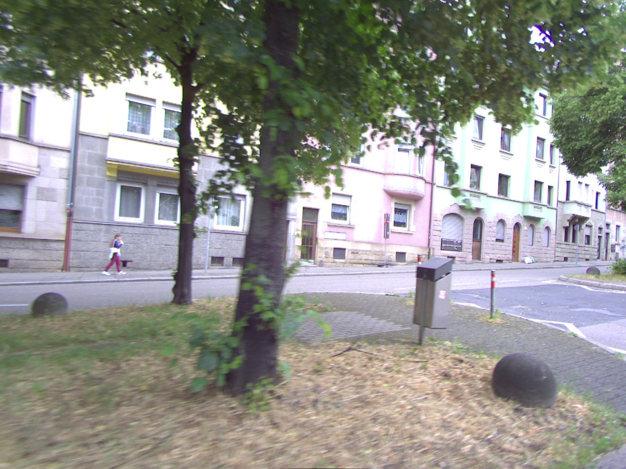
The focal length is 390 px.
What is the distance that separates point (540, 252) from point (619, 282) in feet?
64.8

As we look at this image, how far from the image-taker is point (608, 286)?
38.7 feet

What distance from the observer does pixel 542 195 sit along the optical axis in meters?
29.8

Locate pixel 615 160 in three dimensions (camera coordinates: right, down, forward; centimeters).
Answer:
(1368, -303, 1527)

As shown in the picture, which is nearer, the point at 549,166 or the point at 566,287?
the point at 566,287

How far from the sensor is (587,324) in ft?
20.5

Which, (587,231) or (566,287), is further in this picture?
(587,231)

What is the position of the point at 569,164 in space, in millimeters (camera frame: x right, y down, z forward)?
(14025, -3440, 18472)

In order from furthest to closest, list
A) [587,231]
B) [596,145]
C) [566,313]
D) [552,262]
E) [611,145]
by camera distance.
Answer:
[587,231] → [552,262] → [596,145] → [611,145] → [566,313]

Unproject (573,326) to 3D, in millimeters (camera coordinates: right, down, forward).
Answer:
(4774, 1506, 6164)

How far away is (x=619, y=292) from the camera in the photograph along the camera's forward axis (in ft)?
33.6

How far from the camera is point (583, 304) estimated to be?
8085 mm

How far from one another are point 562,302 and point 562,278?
666 centimetres

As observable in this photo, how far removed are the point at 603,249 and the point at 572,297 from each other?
35.1 m

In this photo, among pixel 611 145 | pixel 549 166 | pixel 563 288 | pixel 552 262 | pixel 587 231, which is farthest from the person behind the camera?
pixel 587 231

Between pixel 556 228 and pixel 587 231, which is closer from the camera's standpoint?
pixel 556 228

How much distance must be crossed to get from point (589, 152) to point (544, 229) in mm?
14643

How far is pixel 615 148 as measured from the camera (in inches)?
601

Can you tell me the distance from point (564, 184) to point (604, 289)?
24507 millimetres

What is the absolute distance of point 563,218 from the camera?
3010 cm

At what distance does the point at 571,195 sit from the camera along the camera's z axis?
2963cm

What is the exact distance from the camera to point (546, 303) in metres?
8.36

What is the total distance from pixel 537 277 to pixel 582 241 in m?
25.6
